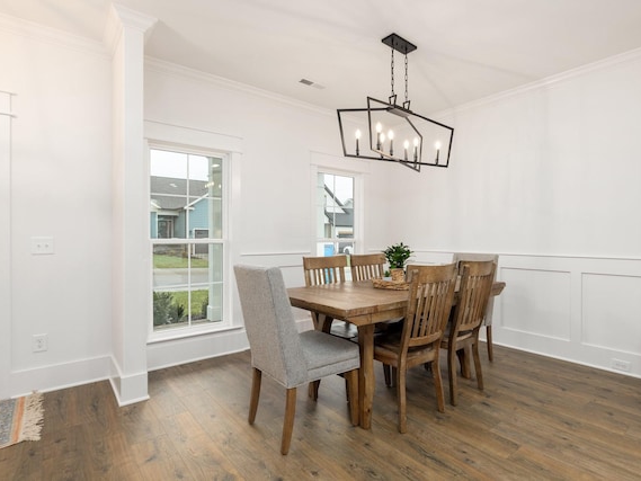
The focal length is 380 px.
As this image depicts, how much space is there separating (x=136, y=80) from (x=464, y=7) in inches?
90.5

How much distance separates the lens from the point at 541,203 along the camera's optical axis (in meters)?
3.66

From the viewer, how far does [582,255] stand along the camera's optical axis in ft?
11.0

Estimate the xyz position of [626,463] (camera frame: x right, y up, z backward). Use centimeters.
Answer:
(158, -115, -188)

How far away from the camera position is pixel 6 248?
2.78 metres

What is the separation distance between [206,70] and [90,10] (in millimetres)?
1032

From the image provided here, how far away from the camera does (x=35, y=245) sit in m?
2.88

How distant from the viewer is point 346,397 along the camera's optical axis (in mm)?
2707

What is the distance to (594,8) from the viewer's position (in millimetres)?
2461

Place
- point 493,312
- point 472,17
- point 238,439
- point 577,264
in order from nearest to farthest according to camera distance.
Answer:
point 238,439, point 472,17, point 577,264, point 493,312

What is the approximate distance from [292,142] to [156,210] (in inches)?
63.7

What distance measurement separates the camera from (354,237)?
5.02 metres

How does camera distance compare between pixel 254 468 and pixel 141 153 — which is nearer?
pixel 254 468

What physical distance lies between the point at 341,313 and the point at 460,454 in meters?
0.98

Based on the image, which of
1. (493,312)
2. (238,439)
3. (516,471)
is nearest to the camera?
(516,471)

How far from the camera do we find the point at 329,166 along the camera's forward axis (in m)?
4.57

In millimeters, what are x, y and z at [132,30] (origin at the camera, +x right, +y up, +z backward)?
(-1296, 1447, -2675)

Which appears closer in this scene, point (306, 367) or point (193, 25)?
point (306, 367)

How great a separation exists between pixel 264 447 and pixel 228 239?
7.00 ft

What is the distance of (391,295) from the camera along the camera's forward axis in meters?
2.52

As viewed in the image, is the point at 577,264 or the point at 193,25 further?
the point at 577,264

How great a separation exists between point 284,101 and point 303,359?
3.02 metres

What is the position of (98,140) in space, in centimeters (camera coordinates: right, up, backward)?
(-175, 79, -308)
